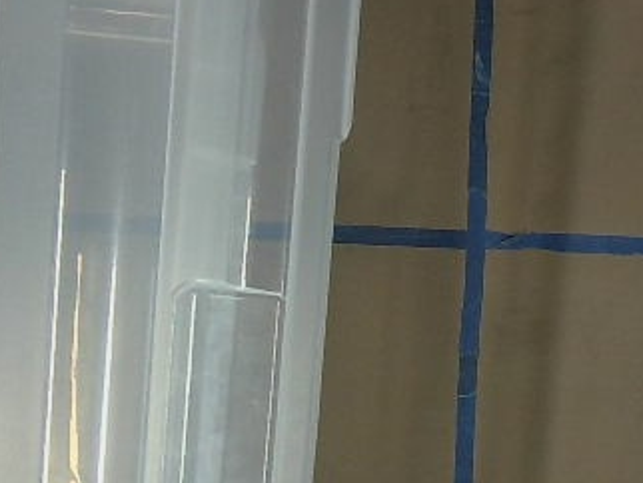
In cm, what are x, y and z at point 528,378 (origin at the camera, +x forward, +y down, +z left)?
(48.6, 7.3, -11.0)

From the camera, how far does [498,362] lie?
48.8 cm

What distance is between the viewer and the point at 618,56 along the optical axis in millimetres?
475

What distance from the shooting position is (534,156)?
1.582 ft

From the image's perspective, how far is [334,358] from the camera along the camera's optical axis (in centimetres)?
49.9

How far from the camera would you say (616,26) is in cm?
47.5

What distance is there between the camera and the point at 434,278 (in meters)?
0.491

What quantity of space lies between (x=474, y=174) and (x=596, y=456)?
16.6 cm

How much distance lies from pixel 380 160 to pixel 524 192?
78mm

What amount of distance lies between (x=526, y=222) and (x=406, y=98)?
0.297 feet

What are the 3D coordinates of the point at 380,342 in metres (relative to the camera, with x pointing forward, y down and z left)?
(0.495, 0.054, -0.031)

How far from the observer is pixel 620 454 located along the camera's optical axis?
18.95 inches

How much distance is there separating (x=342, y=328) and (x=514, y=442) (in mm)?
111

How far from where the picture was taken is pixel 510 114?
48.3cm

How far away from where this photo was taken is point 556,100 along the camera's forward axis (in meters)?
0.480

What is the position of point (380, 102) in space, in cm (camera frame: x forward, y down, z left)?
(49.1, -7.3, -3.1)

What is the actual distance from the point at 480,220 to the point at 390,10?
11.8cm
